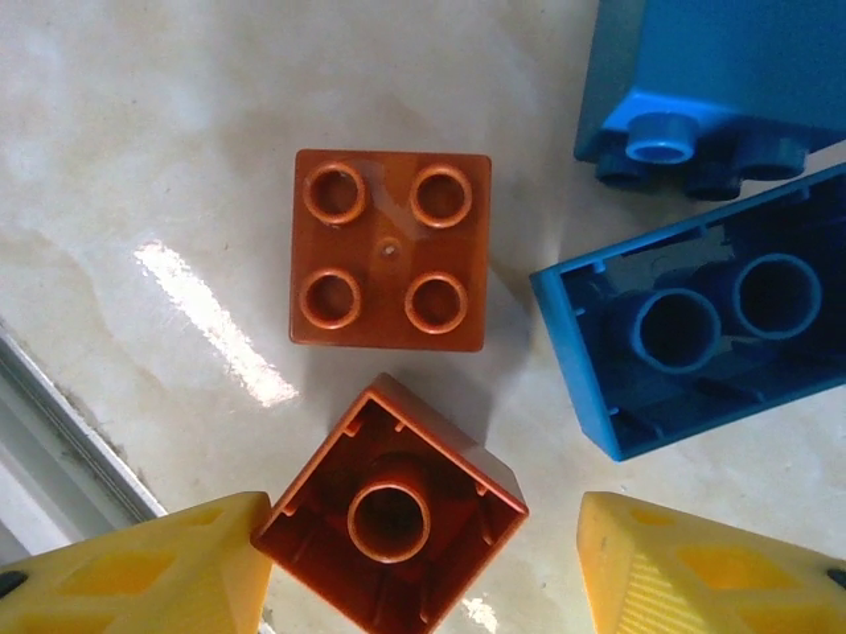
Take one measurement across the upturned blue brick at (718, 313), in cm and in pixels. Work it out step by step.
Actual span ≈ 3.1 cm
Edge pixels: (686, 221), (754, 413)
Apparent span = sqrt((754 - 686)^2 + (413 - 221)^2) = 204 px
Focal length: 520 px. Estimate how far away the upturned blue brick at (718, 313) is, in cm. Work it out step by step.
Distance = focal length * actual span / apparent span = 520 * 3.1 / 204 = 7.9 cm
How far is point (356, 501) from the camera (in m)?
0.08
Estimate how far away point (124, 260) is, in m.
0.10
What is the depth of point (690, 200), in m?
0.10
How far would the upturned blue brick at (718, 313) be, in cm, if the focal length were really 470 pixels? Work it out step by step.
Distance = focal length * actual span / apparent span = 470 * 3.1 / 204 = 7.1 cm
